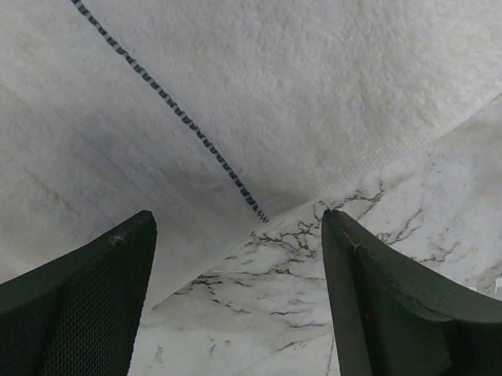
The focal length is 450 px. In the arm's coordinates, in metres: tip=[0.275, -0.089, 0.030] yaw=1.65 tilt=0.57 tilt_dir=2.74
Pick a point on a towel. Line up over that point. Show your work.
Towel: pixel (93, 66)
Spot straight below the gripper: (224, 195)
Offset right in the image ≈ -0.040 m
Offset up in the image ≈ 0.049 m
Image right, in the arm's axes = (cos(yaw), sin(yaw)) = (cos(1.65), sin(1.65)) = (-0.079, 0.997)
Image up, in the arm's axes = (-sin(yaw), cos(yaw)) = (-0.997, -0.079)
Move = offset right × image right + offset up × image up = -0.040 × (-0.079, 0.997) + 0.049 × (-0.997, -0.079) = (-0.046, -0.044) m
New position = tip + move = (0.275, -0.089) + (-0.046, -0.044) = (0.229, -0.133) m
Distance to move = √((-0.046)² + (-0.044)²) = 0.064 m
Lined up before the move (within 0.02 m)? 0.064 ≥ 0.02, so no
